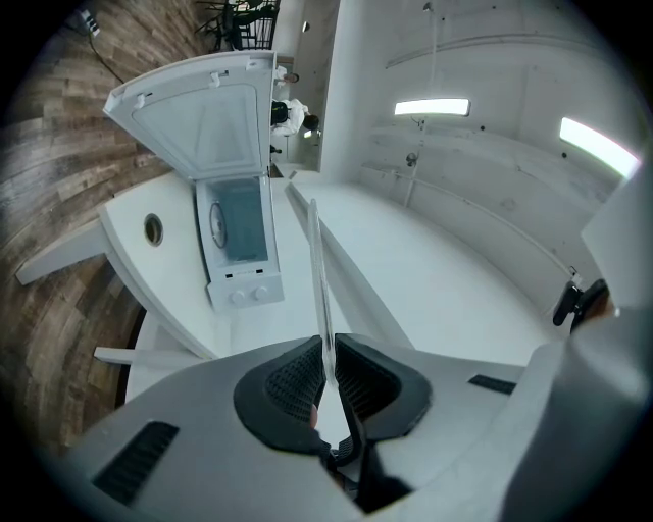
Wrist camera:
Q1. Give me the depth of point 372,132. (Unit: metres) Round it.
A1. 2.34

